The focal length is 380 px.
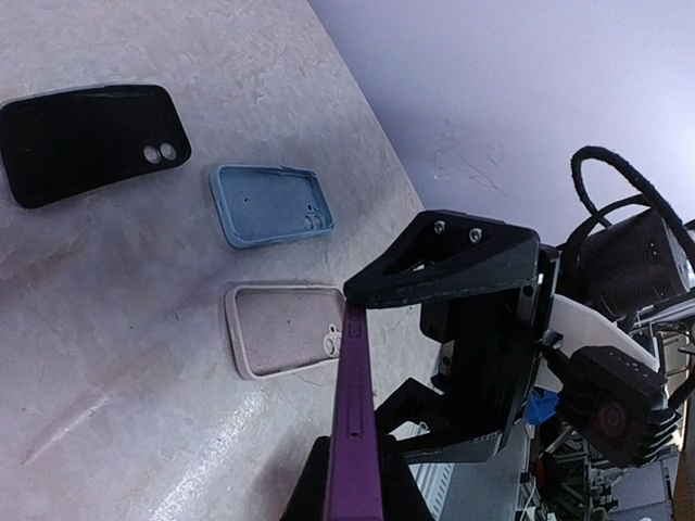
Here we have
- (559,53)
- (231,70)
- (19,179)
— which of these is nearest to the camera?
(19,179)

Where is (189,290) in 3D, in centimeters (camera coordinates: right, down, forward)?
(-11.7, 2.1, 26.5)

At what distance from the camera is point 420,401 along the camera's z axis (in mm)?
201

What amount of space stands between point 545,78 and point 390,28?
1.013 ft

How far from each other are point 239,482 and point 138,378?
108mm

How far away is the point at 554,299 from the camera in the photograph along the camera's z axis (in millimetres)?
169

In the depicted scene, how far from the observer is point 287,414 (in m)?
0.303

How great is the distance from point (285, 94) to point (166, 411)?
38.6 cm

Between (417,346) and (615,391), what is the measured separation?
0.425m

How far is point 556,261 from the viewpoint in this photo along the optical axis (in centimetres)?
16.2

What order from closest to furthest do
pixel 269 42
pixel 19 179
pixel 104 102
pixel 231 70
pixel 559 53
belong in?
pixel 19 179, pixel 104 102, pixel 231 70, pixel 269 42, pixel 559 53

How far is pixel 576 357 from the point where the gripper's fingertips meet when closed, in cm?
10.0

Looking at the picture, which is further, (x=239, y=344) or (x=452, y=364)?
(x=239, y=344)

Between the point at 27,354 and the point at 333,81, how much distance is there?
56.5 centimetres

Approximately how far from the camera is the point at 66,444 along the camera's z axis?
15.8 cm

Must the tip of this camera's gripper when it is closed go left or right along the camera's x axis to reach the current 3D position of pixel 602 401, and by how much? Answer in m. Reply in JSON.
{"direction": "right", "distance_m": 0.096}

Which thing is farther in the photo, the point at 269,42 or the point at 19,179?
the point at 269,42

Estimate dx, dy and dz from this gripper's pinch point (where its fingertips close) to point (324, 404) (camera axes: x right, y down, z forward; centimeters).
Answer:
(-2.4, 8.4, 24.9)

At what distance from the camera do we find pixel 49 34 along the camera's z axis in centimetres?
19.8

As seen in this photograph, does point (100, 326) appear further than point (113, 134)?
No

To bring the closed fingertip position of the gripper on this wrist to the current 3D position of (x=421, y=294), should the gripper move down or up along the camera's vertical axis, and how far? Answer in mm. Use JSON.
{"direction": "up", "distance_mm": 39}

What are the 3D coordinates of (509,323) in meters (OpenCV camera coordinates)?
(0.079, 0.031, 0.177)

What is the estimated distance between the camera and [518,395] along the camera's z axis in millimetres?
175

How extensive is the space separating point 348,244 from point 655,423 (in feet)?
1.281

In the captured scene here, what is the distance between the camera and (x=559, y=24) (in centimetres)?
52.4

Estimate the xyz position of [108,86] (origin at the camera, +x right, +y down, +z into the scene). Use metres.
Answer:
(-0.184, -0.134, 0.232)

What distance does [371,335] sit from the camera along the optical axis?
44.4 centimetres
